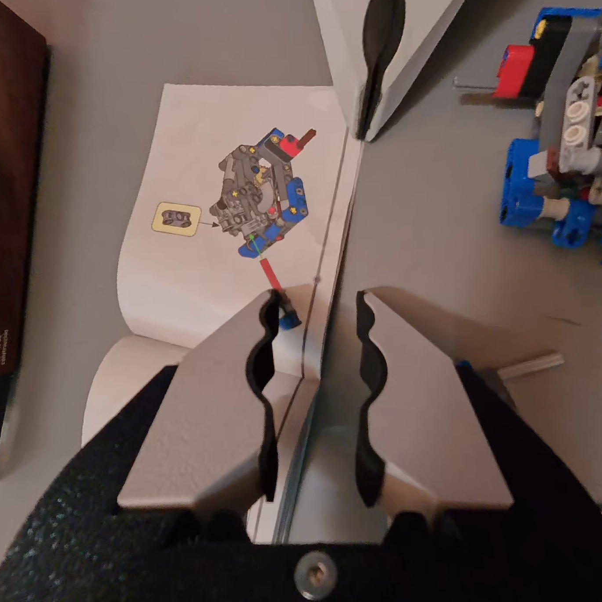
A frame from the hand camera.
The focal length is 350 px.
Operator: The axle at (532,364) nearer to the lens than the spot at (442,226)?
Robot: yes
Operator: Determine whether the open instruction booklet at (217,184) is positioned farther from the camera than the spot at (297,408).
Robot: yes
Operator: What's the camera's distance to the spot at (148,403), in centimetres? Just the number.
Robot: 8.3
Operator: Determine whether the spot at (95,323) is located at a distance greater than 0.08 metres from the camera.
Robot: yes
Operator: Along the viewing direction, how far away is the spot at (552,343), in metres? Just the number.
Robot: 0.132
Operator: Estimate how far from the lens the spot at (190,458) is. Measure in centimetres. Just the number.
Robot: 6.9
